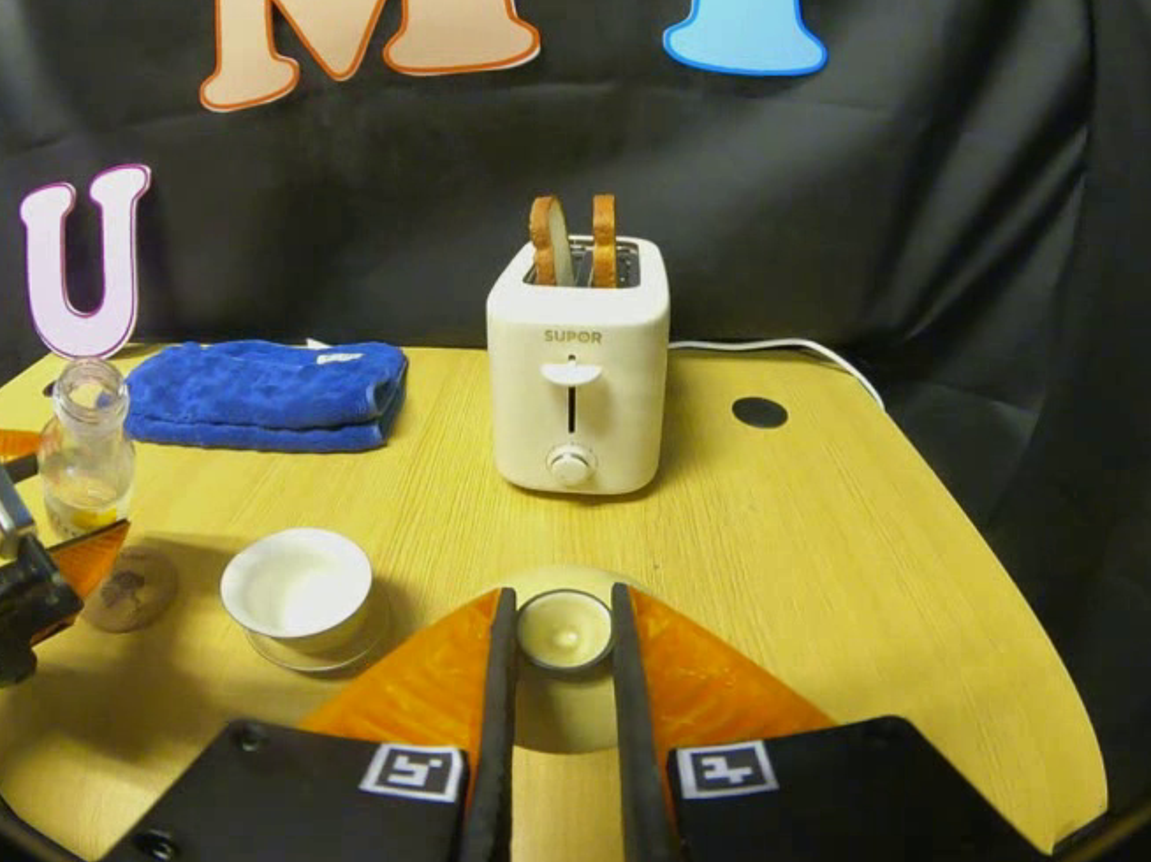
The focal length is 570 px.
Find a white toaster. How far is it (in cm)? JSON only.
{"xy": [578, 336], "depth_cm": 34.8}
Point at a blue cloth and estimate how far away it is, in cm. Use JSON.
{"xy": [250, 393], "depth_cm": 49.5}
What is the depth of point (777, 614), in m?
0.299
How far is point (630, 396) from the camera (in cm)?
36.6
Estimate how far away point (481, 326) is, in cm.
64.5
